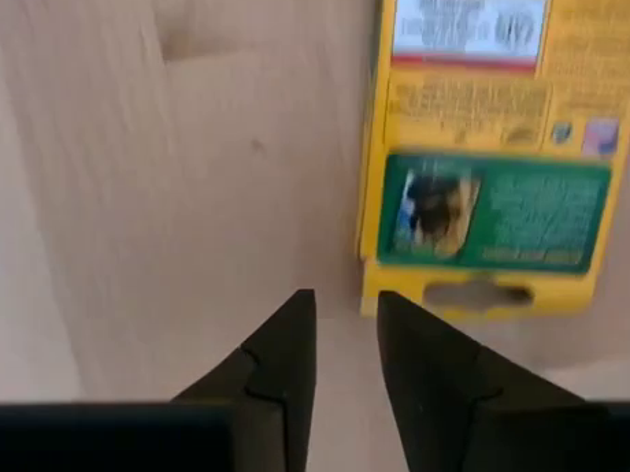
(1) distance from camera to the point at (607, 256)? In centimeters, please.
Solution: Roughly 14 cm
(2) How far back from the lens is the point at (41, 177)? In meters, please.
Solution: Roughly 0.13 m
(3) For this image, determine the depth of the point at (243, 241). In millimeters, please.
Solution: Roughly 135 mm
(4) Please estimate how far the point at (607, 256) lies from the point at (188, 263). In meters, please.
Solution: Roughly 0.13 m
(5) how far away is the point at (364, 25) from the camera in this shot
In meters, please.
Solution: Roughly 0.13 m
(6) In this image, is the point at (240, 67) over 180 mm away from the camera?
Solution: No
